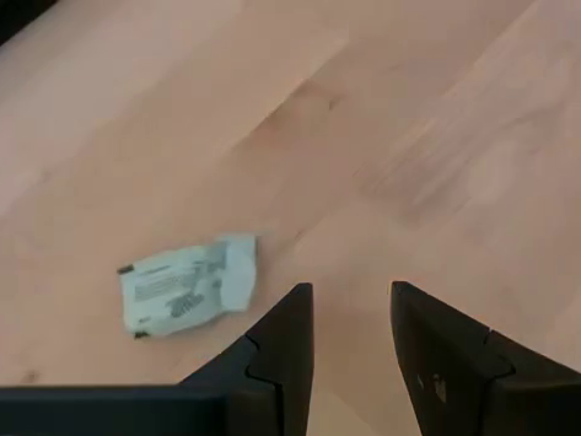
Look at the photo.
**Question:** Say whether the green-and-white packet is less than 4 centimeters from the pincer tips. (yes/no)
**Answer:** No.

